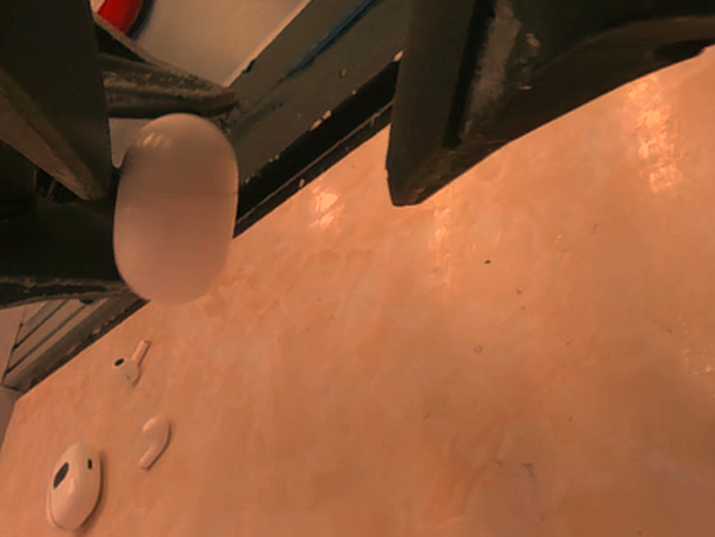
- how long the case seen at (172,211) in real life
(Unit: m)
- Roughly 0.038 meters at its longest.
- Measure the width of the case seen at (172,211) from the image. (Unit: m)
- roughly 0.023 meters
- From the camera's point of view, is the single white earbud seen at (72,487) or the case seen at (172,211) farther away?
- The single white earbud lies farther out.
